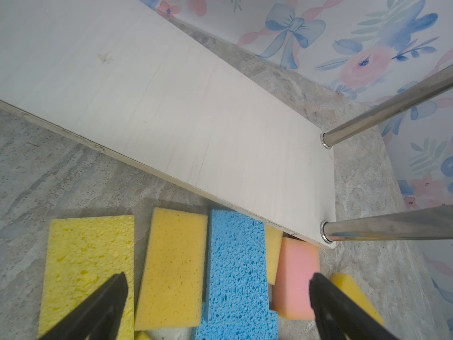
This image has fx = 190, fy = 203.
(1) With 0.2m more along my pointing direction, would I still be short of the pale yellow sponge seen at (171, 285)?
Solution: No.
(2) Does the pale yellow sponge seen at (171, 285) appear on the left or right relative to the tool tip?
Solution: left
